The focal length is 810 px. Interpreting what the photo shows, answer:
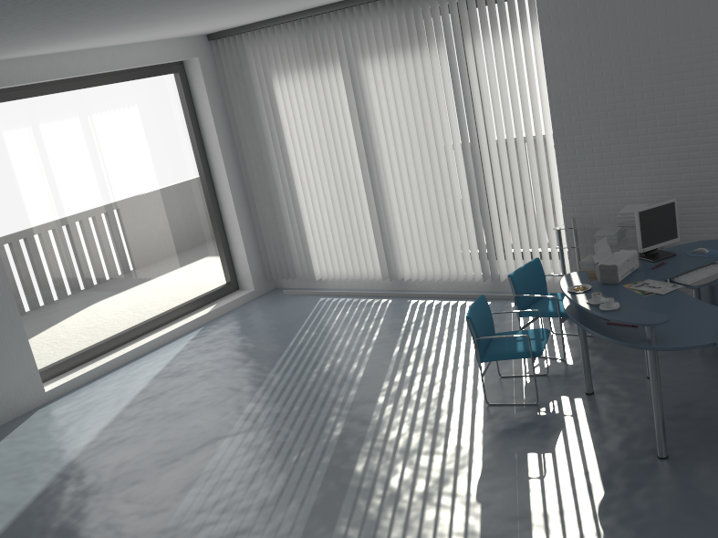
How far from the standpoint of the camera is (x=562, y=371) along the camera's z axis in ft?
20.6

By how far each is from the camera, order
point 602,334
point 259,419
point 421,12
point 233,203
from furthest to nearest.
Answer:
1. point 233,203
2. point 421,12
3. point 259,419
4. point 602,334

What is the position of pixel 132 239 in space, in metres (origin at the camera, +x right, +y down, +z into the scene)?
(-2.53, -0.33, 9.17)

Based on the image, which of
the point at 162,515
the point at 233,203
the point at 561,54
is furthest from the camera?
the point at 233,203

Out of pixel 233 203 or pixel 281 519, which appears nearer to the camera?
pixel 281 519

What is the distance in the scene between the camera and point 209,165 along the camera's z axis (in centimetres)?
998

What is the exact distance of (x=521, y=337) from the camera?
6044 mm

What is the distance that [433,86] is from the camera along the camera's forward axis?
8.19m

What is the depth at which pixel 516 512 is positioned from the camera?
4.56 m

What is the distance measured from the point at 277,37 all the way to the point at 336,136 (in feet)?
4.11

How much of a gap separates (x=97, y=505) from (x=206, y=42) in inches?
229

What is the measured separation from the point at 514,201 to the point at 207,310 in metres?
3.83

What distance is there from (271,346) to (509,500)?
402 cm

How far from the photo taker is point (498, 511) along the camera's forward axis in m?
4.61

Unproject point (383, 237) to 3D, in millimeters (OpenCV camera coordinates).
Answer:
(276, -350, 9036)

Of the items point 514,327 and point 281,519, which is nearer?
point 281,519

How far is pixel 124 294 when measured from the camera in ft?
29.8

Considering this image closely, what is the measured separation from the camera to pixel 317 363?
24.7 ft

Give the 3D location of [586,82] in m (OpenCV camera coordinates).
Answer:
(2.00, -1.64, 7.09)

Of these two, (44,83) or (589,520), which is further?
(44,83)

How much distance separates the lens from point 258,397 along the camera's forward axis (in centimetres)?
702

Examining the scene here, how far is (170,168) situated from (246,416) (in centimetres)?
399

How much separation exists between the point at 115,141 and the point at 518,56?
4.45 meters
